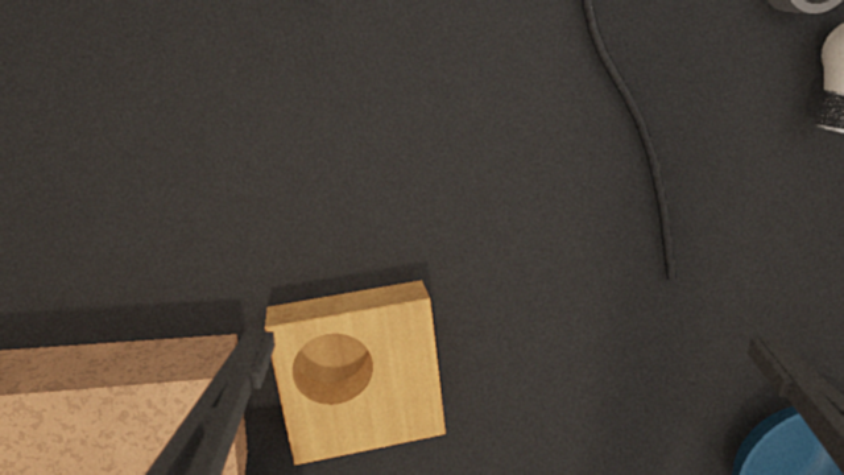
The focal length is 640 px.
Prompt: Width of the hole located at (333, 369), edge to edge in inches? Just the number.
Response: 1.4

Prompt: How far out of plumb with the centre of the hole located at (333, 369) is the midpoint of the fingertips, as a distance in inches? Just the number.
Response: 3.4

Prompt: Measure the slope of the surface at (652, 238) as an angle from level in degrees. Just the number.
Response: 0

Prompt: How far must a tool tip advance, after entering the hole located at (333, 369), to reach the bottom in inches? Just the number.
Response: 0.7

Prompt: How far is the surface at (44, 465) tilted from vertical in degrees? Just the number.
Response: 90

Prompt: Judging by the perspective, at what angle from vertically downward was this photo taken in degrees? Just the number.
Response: 21

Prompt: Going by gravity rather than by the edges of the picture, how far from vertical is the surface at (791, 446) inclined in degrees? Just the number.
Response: 90

